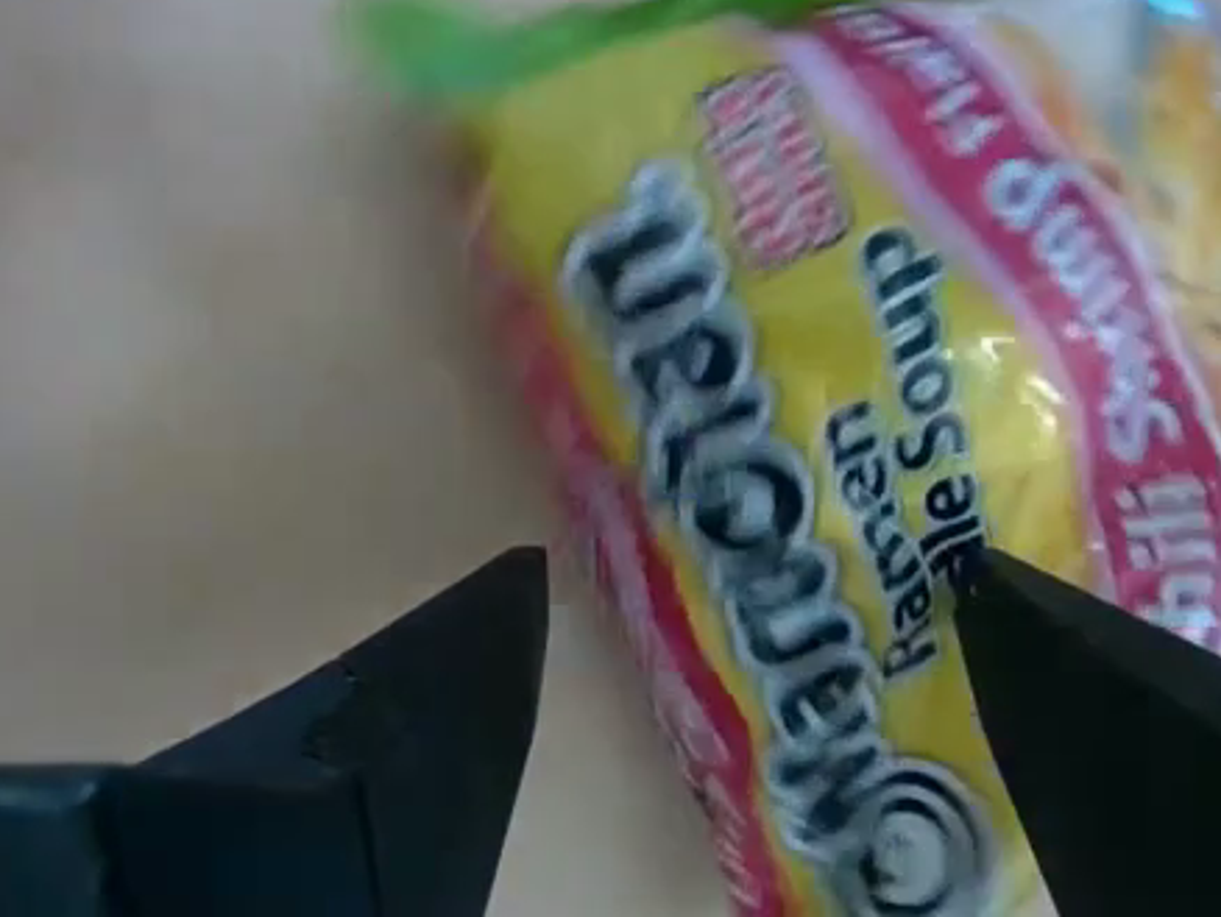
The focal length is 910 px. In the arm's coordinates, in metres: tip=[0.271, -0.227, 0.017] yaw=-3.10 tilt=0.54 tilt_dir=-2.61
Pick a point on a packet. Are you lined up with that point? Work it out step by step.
Packet: pixel (890, 252)
Going straight down, the gripper lands at: (749, 582)
Offset right in the picture ≈ 0.011 m
Offset up in the picture ≈ 0.040 m
Picture right, in the arm's axes = (cos(yaw), sin(yaw)) = (cos(-3.10), sin(-3.10)) = (-0.999, -0.042)
Picture up, in the arm's axes = (-sin(yaw), cos(yaw)) = (0.042, -0.999)
Move = offset right × picture right + offset up × picture up = 0.011 × (-0.999, -0.042) + 0.040 × (0.042, -0.999) = (-0.009, -0.040) m
Goal = tip + move = (0.271, -0.227) + (-0.009, -0.040) = (0.262, -0.267) m
Distance to move = √((-0.009)² + (-0.040)²) = 0.041 m
Lined up (within 0.02 m)? 0.041 ≥ 0.02, so no
